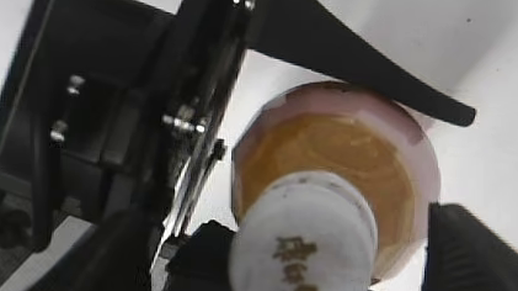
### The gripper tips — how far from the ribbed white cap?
0.010 m

